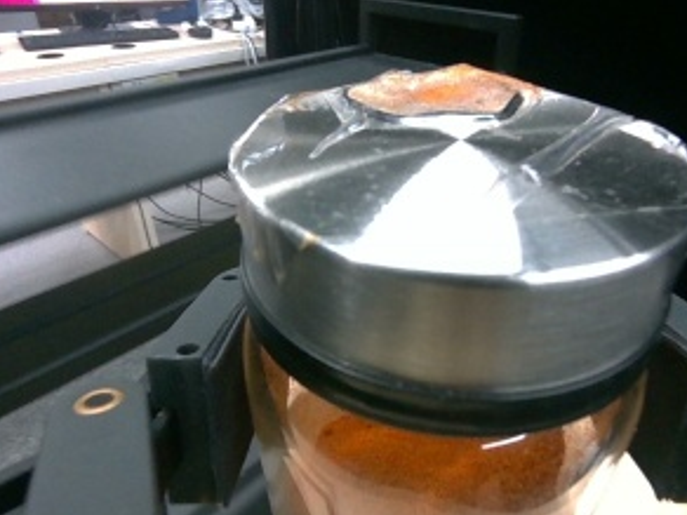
Query: Say which is nearer to the lens: the spot at pixel (45, 34) or the spot at pixel (469, 462).
Result: spot at pixel (469, 462)
Query: Find the distance between the spot at pixel (24, 252) and the camera. (in m) Leave out the unit.
Result: 1.92
Query: Quick one: the spot at pixel (62, 34) or the spot at pixel (664, 396), which is farther out from the camera?
Result: spot at pixel (62, 34)
Query: From where this photo was taken, how far away is the spot at pixel (490, 445)? (in m) Leave out the unit.
Result: 0.07
